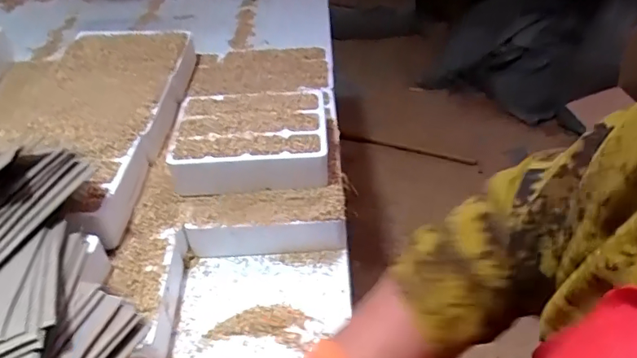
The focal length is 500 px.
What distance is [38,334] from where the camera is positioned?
1.451 ft

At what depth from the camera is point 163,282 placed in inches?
27.00

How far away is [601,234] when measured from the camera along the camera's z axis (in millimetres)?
239

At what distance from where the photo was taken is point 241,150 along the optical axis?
0.779 metres

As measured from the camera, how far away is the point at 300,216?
30.85 inches

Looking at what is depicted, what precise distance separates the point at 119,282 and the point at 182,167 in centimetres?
19.3

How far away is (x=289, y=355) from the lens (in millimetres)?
678

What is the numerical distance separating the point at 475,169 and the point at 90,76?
6.171ft

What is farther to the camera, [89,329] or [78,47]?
[78,47]

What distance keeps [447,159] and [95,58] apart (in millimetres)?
1833

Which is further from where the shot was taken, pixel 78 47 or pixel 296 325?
pixel 78 47

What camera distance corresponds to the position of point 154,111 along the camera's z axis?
2.824 feet

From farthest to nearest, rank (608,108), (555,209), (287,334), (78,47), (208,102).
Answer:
(608,108)
(78,47)
(208,102)
(287,334)
(555,209)

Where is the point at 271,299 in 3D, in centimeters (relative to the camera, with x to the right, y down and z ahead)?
(-7.0, 18.1, 74.8)

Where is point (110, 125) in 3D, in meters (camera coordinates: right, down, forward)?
(-0.345, -0.088, 0.828)

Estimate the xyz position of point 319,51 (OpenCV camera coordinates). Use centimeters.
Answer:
(0.3, -30.7, 120.3)

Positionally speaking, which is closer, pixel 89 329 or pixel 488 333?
pixel 488 333

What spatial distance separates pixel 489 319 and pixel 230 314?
1.517 ft

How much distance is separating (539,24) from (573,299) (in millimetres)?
2443

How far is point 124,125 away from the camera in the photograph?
0.826 metres

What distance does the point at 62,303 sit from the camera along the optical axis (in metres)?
0.500

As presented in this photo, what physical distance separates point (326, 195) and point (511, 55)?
218.6 cm

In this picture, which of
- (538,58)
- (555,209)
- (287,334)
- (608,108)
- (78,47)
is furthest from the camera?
(538,58)
